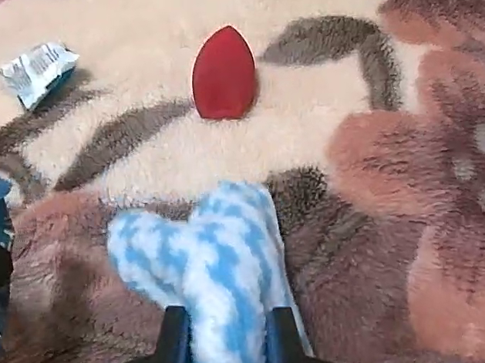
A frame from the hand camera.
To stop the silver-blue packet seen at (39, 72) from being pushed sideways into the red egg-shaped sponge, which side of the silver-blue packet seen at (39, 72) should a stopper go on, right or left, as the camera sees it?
right
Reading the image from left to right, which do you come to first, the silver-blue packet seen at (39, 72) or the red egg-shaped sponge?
the silver-blue packet
